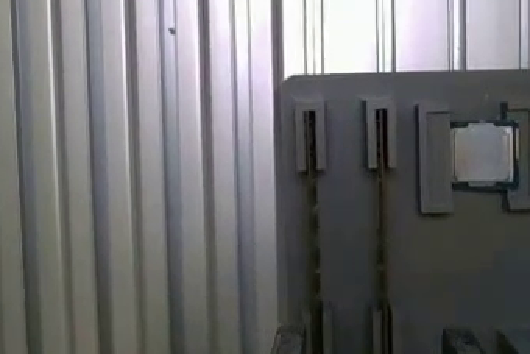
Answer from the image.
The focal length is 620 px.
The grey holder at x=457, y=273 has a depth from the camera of 33.6 cm.
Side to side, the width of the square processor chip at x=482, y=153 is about 3.2 cm.
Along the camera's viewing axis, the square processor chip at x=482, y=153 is 32.5 cm out.
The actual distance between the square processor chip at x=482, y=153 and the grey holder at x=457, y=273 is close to 6.7 cm.
